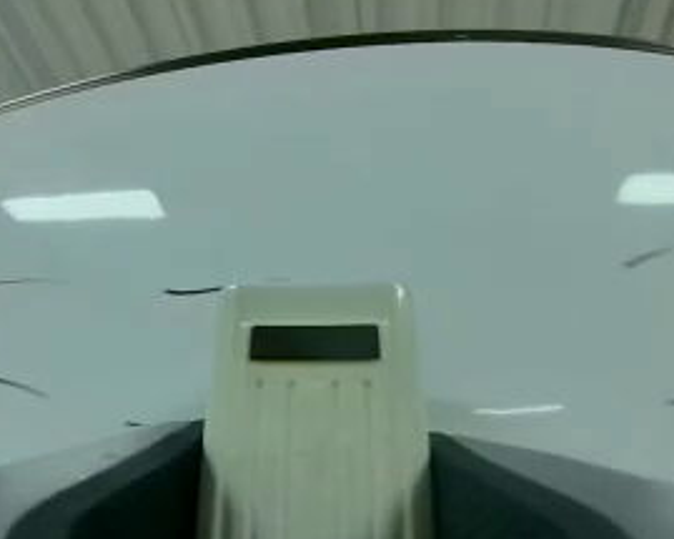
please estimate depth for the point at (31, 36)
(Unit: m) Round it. 1.21 m.
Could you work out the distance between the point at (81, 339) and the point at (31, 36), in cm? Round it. 195 cm.
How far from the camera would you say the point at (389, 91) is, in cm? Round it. 20 cm.
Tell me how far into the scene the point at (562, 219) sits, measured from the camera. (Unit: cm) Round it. 14 cm.
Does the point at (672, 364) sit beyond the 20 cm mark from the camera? Nope.
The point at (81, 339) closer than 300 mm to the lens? Yep.
